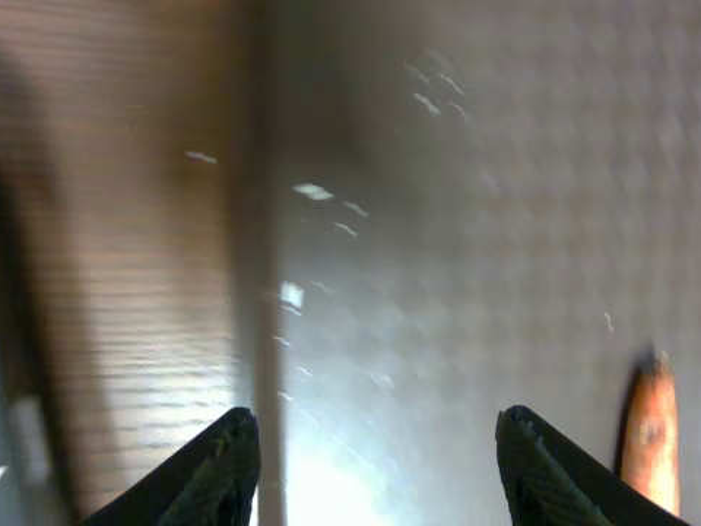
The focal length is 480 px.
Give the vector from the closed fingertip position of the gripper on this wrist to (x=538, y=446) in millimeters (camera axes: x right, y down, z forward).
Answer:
(26, -5, -22)

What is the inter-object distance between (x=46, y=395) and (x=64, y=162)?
0.241ft

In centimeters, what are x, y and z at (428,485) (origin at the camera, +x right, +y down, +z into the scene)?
(3.1, 8.8, 18.4)

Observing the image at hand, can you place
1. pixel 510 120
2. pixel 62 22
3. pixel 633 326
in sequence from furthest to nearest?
pixel 633 326 → pixel 510 120 → pixel 62 22

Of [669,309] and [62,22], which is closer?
[62,22]

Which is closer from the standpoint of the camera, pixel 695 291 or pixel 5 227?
pixel 5 227

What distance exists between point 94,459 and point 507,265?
160 mm

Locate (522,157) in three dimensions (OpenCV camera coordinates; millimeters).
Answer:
(65, -40, 177)

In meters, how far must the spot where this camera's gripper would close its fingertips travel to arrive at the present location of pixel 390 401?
0.084

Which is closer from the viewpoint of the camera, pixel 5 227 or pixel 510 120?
pixel 5 227

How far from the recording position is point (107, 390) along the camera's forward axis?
6.22 inches

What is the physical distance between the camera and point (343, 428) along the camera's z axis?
174 millimetres

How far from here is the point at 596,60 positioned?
7.05 inches

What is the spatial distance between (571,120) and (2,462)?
0.228 metres

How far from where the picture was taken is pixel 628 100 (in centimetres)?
18.4

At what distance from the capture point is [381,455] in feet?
0.586

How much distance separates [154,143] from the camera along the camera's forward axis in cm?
15.2

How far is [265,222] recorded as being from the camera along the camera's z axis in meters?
0.160

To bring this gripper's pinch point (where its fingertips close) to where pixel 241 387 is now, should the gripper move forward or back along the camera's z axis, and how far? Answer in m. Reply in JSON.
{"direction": "forward", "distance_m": 0.071}

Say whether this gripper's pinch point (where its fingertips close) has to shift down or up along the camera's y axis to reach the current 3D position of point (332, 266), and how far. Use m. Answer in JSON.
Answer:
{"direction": "up", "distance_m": 0.033}

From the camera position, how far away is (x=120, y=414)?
15.9 centimetres

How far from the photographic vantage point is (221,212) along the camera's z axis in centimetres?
15.9

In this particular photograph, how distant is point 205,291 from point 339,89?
81 millimetres

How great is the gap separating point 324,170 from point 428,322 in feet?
0.220

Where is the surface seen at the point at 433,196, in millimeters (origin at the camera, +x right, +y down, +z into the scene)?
(30, -24, 171)

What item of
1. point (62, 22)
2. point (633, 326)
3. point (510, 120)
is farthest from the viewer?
point (633, 326)

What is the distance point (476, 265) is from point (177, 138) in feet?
0.371
